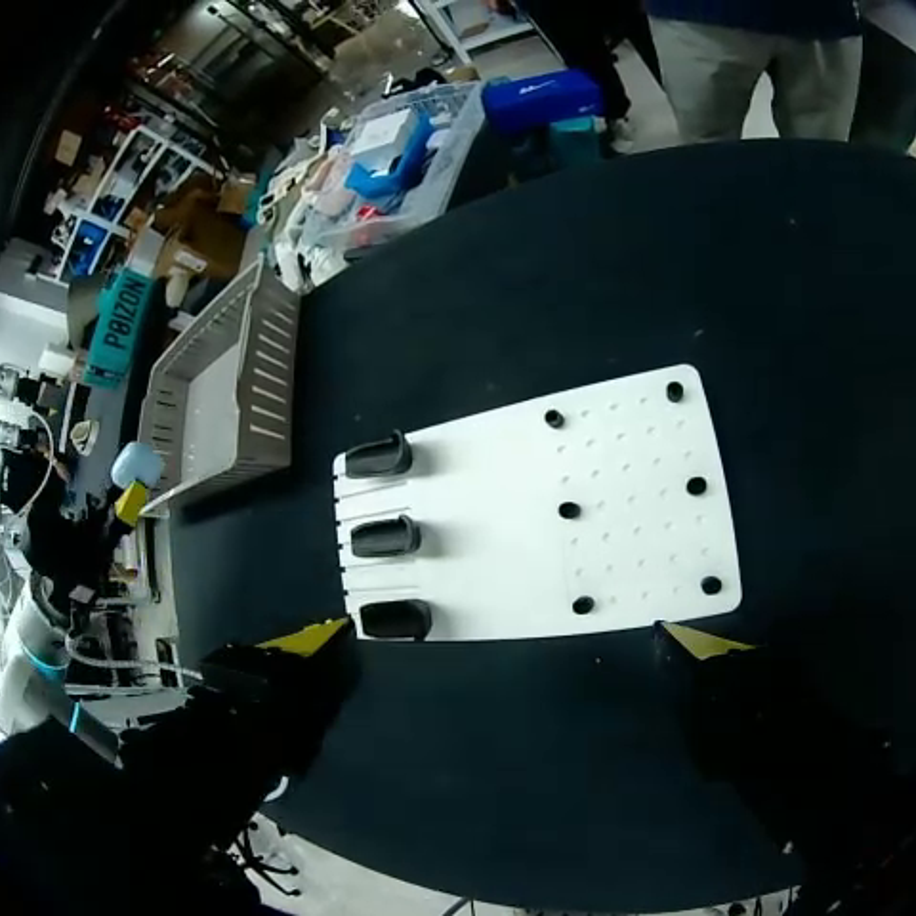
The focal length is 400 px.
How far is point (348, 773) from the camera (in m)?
0.308
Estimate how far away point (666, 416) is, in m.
0.238
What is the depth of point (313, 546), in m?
0.346
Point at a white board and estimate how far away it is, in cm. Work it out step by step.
Pixel: (535, 504)
Edge pixels: (512, 405), (551, 636)
Size in pixels = √((551 − 512)² + (636 − 405)²) = 234 px
True size ≈ 16.0 cm
Distance = focal length × true size / size in pixels = 400 × 16.0 / 234 = 27.4 cm
